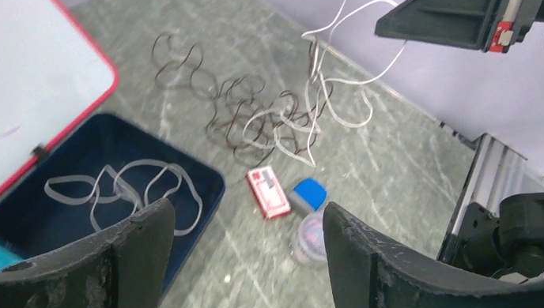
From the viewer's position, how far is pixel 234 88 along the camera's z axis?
0.569 m

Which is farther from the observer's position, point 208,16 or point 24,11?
point 208,16

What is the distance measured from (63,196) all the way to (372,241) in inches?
15.98

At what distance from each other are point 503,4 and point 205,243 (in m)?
0.365

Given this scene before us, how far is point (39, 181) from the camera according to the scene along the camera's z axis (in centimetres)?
36.4

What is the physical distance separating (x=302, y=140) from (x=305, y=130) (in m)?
0.023

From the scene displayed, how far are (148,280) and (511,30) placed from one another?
26.8 cm

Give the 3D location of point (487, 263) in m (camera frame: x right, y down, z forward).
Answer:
(0.292, 0.148, 0.461)

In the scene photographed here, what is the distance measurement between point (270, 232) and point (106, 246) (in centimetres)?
36.9

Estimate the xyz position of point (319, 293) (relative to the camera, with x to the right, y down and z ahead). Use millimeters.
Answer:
(60, 175, 423)

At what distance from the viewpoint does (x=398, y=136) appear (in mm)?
619

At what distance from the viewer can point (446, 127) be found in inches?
27.51

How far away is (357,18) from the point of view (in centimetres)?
69.1

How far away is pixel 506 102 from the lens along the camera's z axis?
63.6 centimetres

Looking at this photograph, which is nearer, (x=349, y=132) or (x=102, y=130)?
(x=102, y=130)

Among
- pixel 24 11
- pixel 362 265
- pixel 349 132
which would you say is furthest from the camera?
pixel 349 132

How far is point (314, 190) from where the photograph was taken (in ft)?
1.571

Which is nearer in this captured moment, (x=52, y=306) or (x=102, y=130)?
(x=52, y=306)

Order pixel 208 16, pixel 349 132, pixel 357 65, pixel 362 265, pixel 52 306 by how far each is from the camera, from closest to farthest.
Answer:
pixel 52 306, pixel 362 265, pixel 349 132, pixel 208 16, pixel 357 65

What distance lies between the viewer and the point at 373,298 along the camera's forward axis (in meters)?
0.085

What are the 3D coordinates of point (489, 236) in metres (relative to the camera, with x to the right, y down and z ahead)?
(0.295, 0.112, 0.462)

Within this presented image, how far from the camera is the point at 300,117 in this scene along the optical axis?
0.575 meters

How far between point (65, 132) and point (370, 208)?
42.7 centimetres
